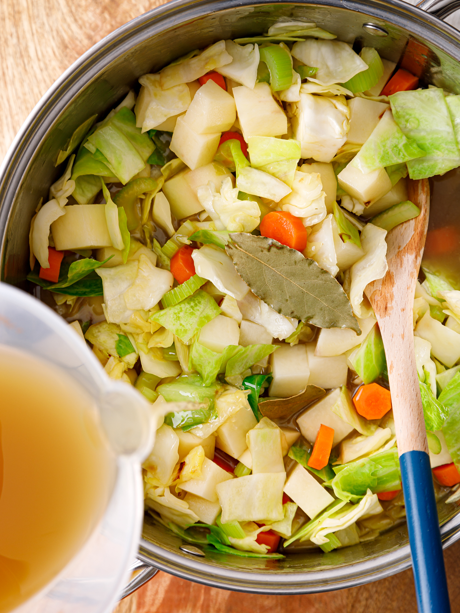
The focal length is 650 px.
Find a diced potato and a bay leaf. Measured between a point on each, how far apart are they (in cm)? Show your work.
Diced potato: at (190, 186), depth: about 33.0 cm
Bay leaf: at (291, 282), depth: about 31.6 cm
Offset in the image plane: about 7.1 cm
Depth offset = 33.0 - 31.6 = 1.4 cm
Straight-line distance = sqrt(offset in the image plane^2 + depth offset^2) = sqrt(7.1^2 + 1.4^2) = 7.2 cm
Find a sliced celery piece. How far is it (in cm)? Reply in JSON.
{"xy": [395, 215], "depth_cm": 33.5}
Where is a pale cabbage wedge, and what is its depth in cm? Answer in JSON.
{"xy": [368, 264], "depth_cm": 32.3}
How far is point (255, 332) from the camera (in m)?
0.331
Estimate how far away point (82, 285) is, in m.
0.327
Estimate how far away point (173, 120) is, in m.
0.321
